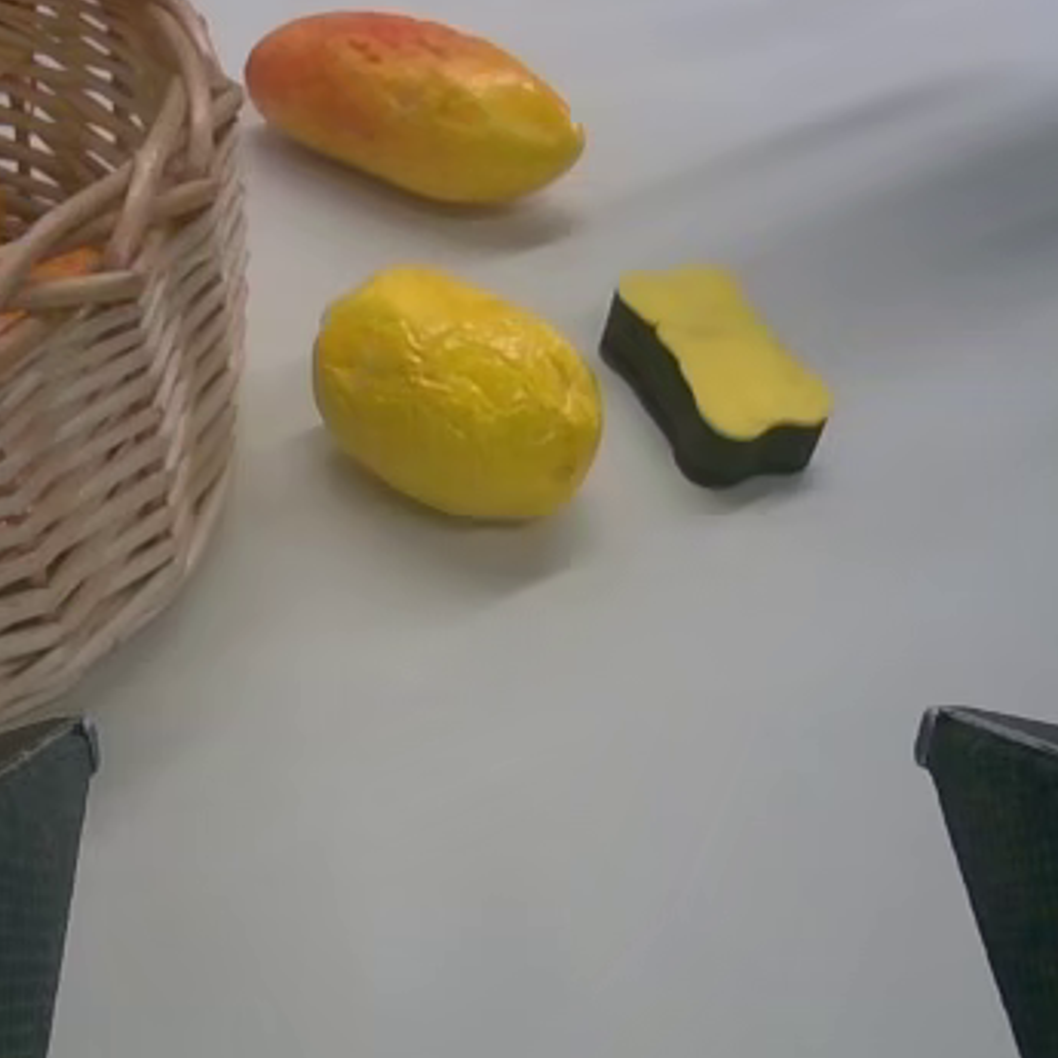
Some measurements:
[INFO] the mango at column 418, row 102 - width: 4.9 centimetres
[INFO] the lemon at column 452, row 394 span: 6.9 centimetres
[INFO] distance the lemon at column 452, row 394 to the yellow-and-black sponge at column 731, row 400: 8.2 centimetres
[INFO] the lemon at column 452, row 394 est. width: 4.9 centimetres
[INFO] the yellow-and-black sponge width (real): 3.8 centimetres
